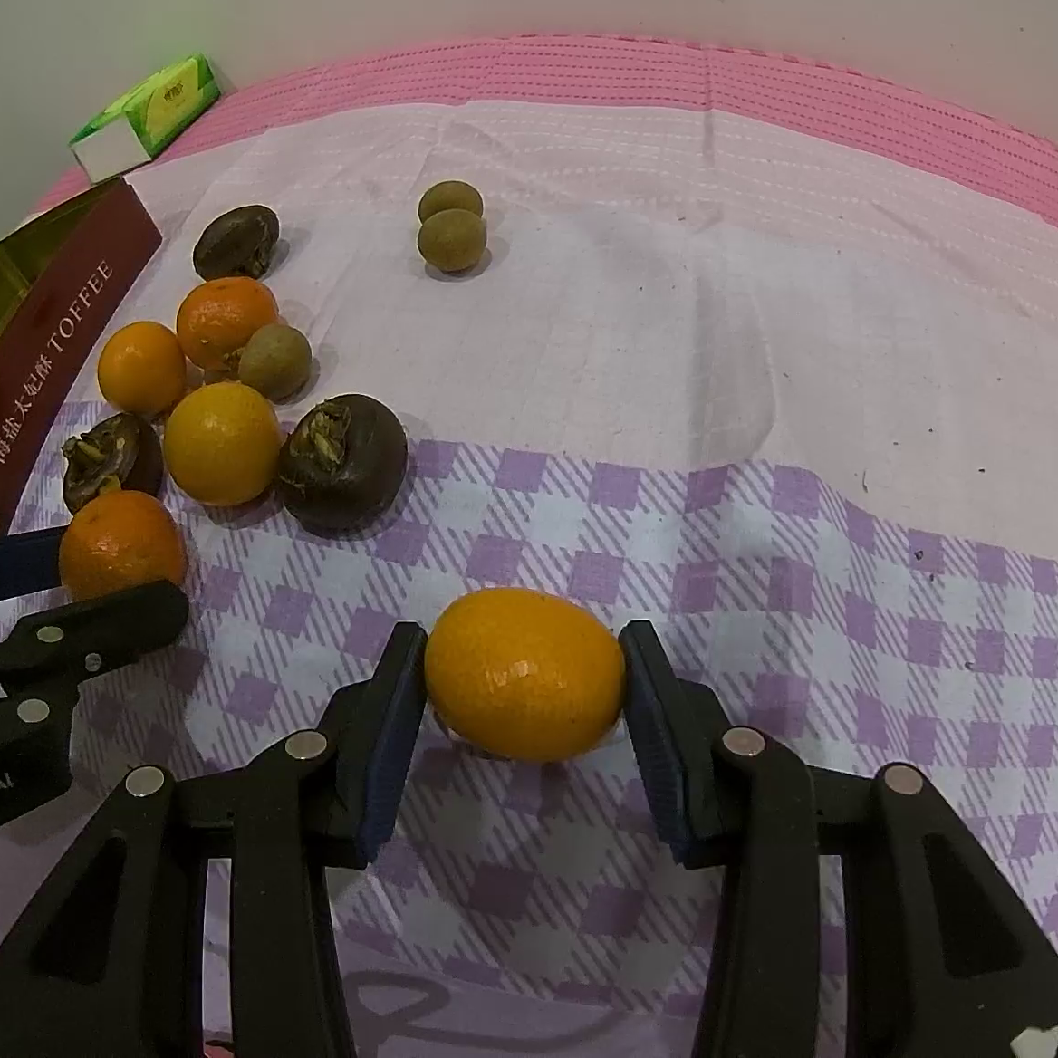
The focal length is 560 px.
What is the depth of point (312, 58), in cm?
37.2
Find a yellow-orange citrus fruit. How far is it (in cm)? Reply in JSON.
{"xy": [522, 671], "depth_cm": 9.6}
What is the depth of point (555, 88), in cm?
27.9
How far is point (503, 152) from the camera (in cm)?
23.8
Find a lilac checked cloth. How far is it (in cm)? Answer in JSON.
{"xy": [944, 679], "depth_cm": 10.9}
